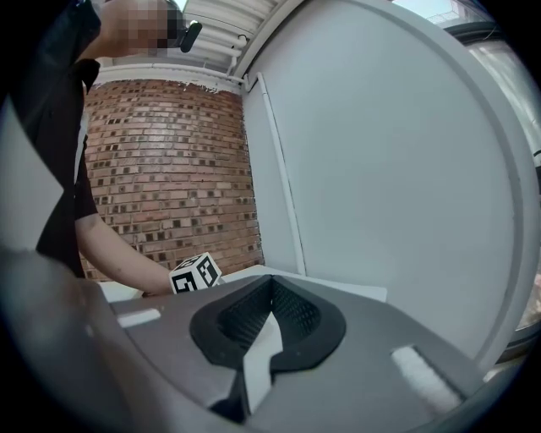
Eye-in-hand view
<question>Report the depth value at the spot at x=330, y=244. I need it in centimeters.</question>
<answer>52 centimeters</answer>
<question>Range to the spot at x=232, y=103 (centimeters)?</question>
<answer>101 centimeters</answer>
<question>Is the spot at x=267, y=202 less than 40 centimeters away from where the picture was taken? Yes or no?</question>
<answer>no</answer>
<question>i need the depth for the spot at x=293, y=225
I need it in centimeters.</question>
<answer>66 centimeters</answer>
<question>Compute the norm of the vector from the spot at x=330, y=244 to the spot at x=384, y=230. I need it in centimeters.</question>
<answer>23 centimeters</answer>
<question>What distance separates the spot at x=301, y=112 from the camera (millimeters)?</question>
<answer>563 millimeters</answer>
